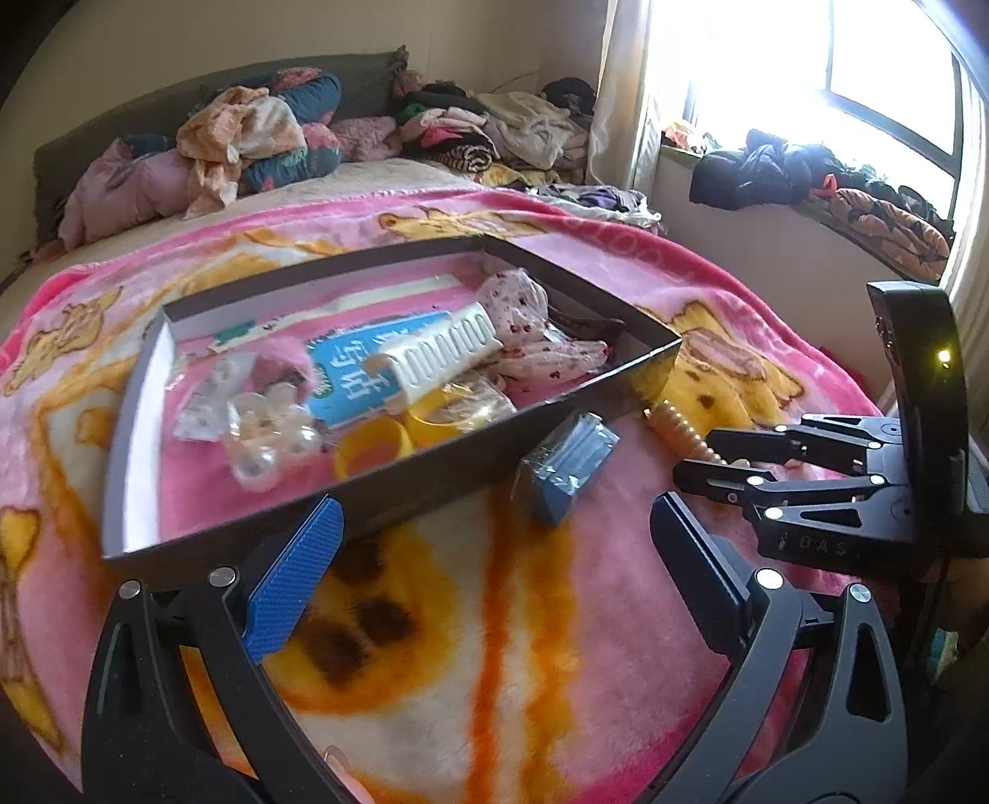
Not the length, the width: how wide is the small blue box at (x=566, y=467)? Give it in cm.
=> 2.4 centimeters wide.
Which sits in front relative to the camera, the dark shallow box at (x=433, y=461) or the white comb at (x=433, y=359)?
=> It looks like the dark shallow box is nearer.
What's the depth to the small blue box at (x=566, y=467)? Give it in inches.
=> Depth: 5.7 inches.
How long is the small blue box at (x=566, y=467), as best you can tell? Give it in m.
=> 0.052 meters or so.
